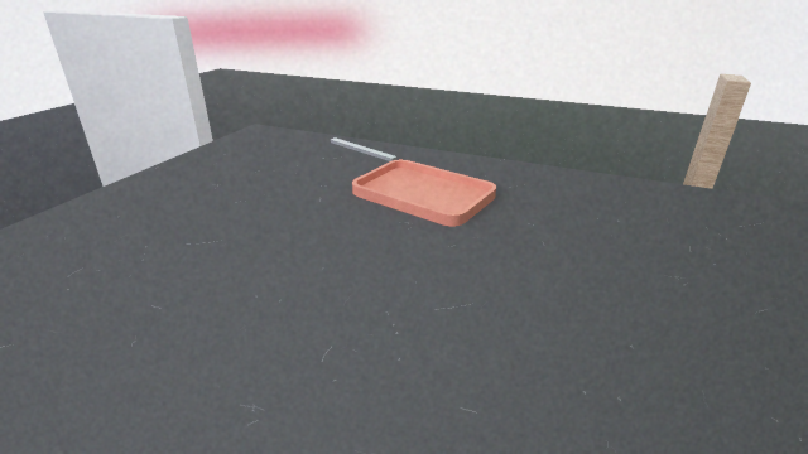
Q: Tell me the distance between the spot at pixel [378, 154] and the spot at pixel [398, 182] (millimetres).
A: 95
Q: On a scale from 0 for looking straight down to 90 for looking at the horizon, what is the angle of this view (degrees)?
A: 61
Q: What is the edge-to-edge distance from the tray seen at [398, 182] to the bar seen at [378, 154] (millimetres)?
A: 26
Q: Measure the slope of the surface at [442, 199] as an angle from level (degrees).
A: 0
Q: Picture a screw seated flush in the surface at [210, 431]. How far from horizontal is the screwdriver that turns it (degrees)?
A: 90
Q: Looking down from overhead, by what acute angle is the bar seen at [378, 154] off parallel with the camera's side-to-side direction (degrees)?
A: 40
